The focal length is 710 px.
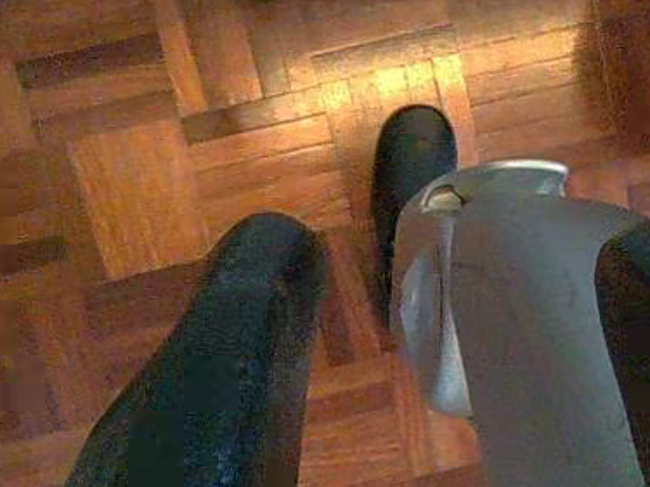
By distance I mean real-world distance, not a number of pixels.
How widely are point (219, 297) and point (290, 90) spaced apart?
552mm

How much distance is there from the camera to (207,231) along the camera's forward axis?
63.9cm

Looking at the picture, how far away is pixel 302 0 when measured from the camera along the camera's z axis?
0.596 meters

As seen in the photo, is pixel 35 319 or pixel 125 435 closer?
pixel 125 435

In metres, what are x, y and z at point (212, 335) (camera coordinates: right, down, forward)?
(-0.011, 0.009, 0.072)

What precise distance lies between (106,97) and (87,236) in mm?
123

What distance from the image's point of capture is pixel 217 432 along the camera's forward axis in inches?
2.46

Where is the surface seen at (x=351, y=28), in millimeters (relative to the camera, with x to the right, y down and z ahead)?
(23, -185, 599)

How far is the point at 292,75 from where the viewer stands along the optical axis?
610 millimetres

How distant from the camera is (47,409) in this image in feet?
2.226

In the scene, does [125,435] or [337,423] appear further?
[337,423]

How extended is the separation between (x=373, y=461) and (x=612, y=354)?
60.2cm

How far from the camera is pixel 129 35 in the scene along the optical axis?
613mm

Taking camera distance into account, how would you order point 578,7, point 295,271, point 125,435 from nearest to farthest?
point 125,435 < point 295,271 < point 578,7

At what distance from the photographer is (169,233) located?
0.641m

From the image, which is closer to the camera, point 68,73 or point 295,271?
point 295,271

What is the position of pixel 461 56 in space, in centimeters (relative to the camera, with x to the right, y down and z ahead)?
(12.0, -16.3, 59.7)

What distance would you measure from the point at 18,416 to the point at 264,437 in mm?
686

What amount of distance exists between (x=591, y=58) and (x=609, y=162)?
0.311 ft

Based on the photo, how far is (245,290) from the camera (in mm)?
78

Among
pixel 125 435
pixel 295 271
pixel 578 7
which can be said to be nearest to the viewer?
pixel 125 435

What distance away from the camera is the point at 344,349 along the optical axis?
653 millimetres

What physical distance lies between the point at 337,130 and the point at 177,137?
5.46 inches
